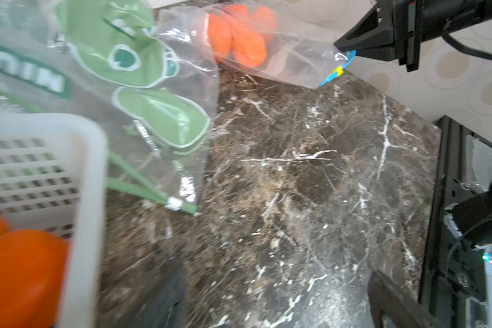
Query: How far is the white basket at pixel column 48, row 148 from where the fingertips are?
1: 142 mm 2: 319 mm 3: 479 mm 4: 213 mm
Result: 4
